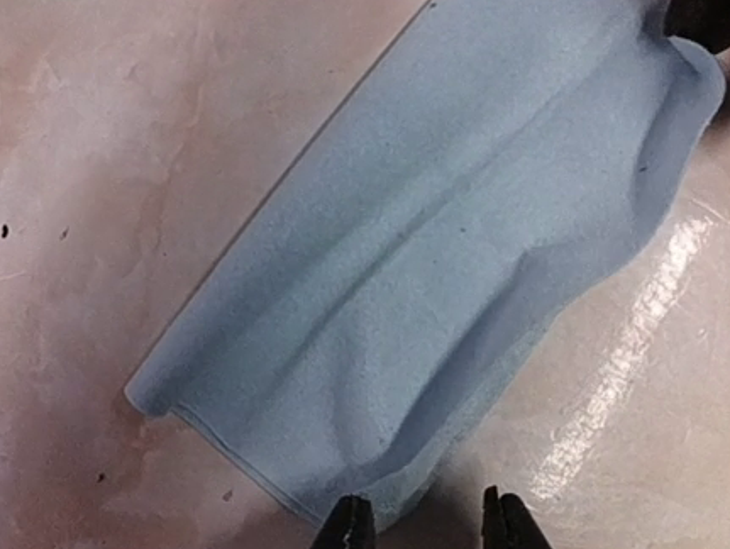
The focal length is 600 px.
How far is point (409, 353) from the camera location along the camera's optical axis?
112 millimetres

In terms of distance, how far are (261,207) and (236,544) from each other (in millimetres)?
68

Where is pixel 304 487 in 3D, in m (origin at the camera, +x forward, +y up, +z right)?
(0.110, -0.041, -0.012)

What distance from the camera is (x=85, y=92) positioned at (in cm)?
12.4

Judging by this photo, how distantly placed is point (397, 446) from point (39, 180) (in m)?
0.097

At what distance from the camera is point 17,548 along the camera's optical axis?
0.368 feet

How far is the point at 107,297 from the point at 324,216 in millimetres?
49

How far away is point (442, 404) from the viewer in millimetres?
110

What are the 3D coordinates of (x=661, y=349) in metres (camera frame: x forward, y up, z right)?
(0.109, -0.016, 0.058)

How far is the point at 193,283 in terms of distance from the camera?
11.7 cm

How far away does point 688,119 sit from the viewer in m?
0.113

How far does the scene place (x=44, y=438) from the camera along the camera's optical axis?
0.115 m

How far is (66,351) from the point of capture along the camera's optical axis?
11.7 cm

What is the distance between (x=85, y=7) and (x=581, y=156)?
0.402 ft

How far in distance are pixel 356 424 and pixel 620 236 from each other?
0.063 metres

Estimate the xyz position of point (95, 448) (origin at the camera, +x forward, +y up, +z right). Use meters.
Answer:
(0.114, -0.037, -0.057)

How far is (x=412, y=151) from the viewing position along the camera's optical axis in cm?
11.7

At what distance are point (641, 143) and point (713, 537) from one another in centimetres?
8.6
